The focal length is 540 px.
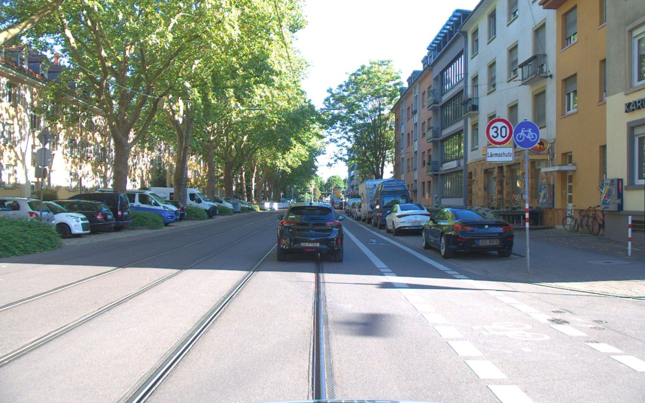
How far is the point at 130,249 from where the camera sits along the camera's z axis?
16.7 metres

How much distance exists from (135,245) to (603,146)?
1766 centimetres

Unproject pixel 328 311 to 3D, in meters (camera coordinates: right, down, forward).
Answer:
(0.01, 1.50, 7.49)

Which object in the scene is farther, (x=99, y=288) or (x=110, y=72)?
(x=110, y=72)

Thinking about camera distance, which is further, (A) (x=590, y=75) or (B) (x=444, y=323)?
(A) (x=590, y=75)

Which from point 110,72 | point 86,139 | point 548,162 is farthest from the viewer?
point 86,139

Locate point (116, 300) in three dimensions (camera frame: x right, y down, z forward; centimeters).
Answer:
(-329, 152, 843)

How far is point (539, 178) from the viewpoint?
27.5 meters

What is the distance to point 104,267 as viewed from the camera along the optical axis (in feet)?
40.0

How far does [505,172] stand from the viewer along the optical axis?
3126cm

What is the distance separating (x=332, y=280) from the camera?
10.4 meters

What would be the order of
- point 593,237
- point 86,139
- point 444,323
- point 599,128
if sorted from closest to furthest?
point 444,323 < point 593,237 < point 599,128 < point 86,139

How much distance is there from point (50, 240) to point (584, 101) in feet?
67.1

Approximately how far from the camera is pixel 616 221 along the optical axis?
18379 mm

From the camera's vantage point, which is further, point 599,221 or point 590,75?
point 590,75

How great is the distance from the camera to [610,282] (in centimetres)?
1032

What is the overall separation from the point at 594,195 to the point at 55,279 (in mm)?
19156

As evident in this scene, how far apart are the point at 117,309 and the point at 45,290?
246cm

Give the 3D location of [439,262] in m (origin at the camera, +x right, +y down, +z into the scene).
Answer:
(2.88, 1.59, 14.02)

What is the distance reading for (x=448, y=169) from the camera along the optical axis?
144 feet

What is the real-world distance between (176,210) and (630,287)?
27.1m

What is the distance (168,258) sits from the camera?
562 inches

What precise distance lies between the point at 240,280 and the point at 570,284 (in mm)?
6393
